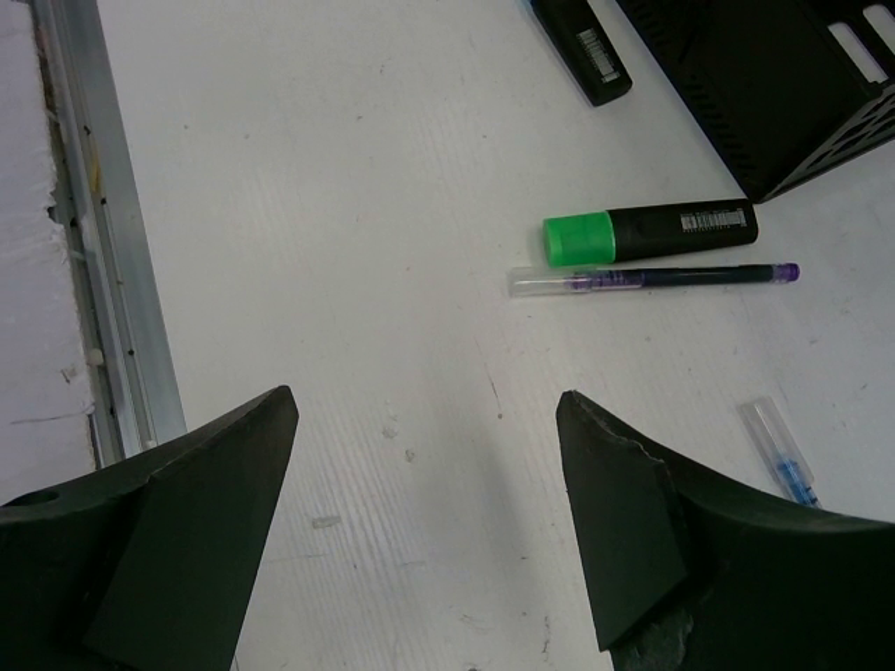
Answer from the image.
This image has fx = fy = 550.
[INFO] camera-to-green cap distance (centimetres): 27
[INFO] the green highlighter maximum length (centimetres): 11
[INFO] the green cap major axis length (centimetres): 3
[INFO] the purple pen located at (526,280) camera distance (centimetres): 28
